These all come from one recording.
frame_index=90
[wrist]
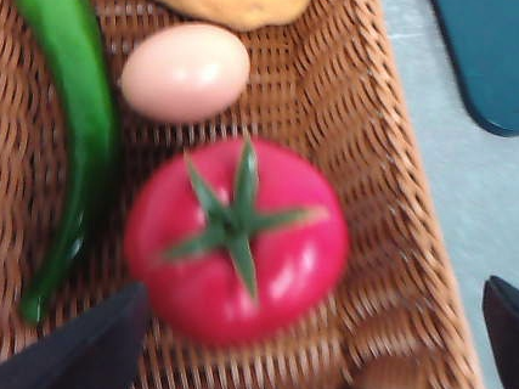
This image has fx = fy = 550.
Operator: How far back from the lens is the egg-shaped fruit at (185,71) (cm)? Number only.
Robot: 24.9
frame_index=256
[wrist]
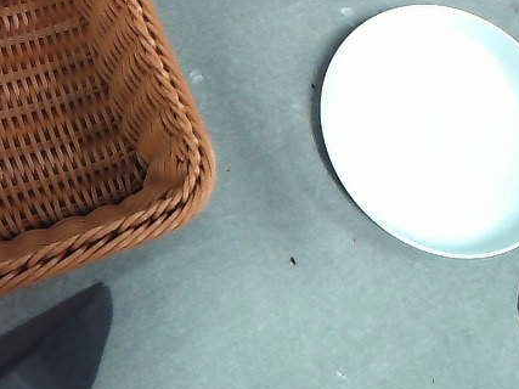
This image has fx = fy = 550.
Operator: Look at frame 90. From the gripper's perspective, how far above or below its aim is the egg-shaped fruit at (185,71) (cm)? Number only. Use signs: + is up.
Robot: 2.2
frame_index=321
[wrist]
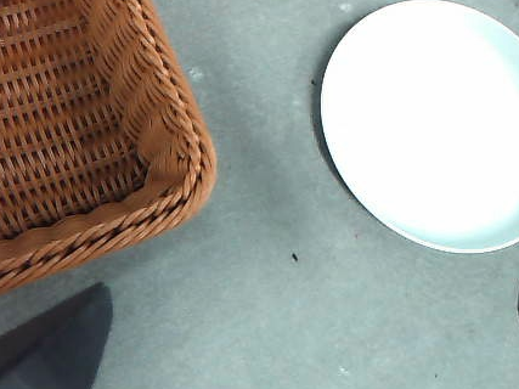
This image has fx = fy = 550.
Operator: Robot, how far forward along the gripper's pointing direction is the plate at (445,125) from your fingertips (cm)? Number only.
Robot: 27.4
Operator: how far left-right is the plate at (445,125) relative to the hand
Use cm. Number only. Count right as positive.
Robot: 9.0
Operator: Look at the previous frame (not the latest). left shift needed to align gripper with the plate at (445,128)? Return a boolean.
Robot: false
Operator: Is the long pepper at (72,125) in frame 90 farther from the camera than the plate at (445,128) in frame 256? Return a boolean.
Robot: false
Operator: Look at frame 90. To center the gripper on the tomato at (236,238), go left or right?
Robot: left
